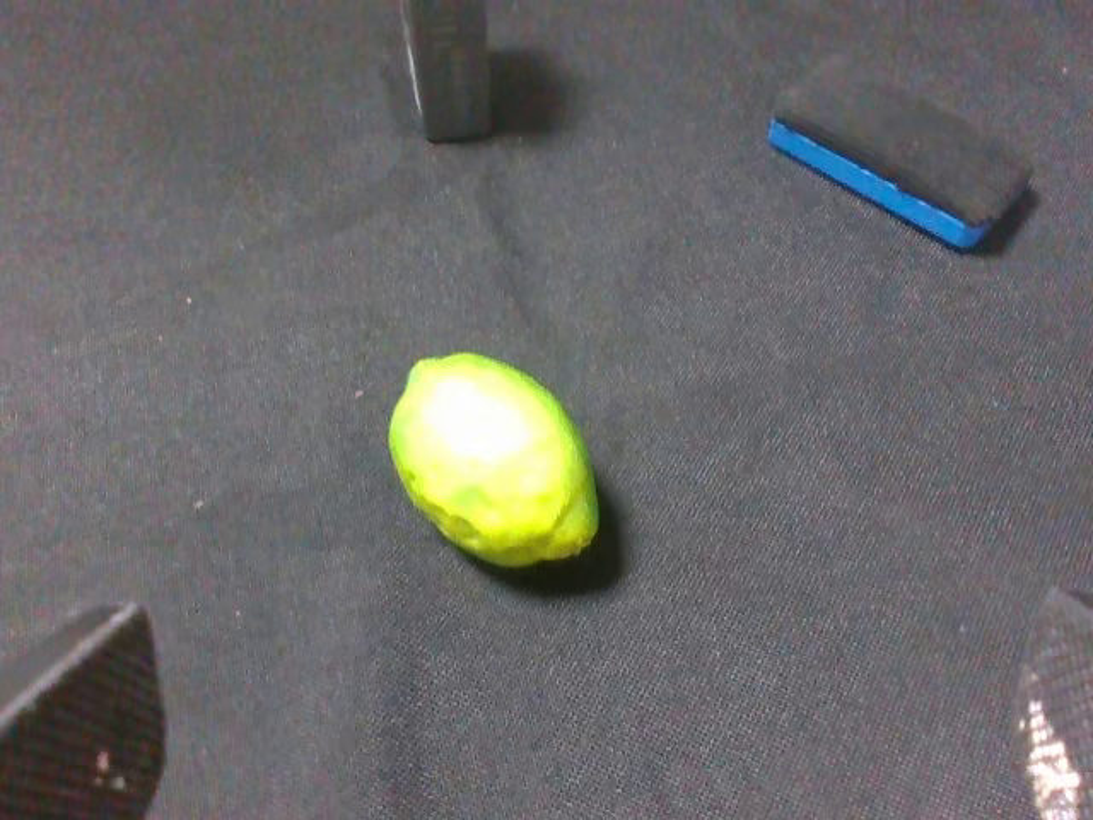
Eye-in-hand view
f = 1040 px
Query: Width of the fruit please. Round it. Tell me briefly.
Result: roughly 6 cm
